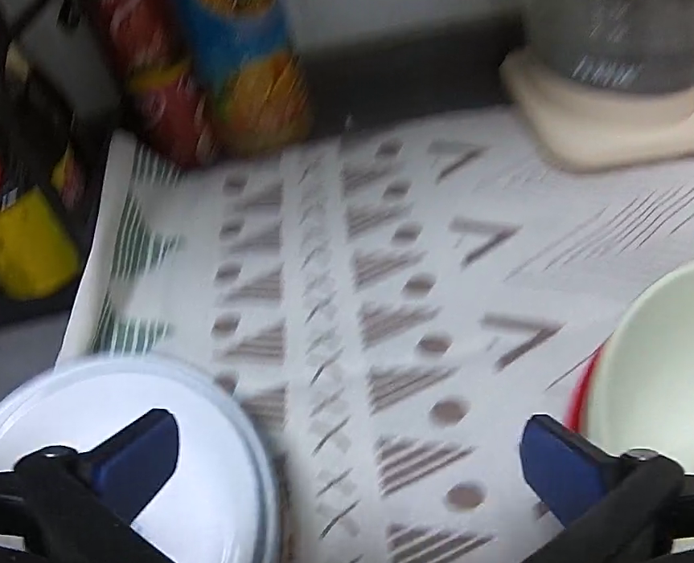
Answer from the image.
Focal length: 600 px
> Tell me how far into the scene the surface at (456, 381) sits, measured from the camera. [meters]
0.313 meters.
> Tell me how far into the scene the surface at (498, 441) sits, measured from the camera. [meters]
0.285 meters.
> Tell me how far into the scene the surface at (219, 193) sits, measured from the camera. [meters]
0.464 meters.
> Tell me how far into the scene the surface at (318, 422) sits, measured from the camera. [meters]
0.311 meters.
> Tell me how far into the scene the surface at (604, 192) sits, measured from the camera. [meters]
0.385 meters.
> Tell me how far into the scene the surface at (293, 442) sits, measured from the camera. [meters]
0.305 meters.
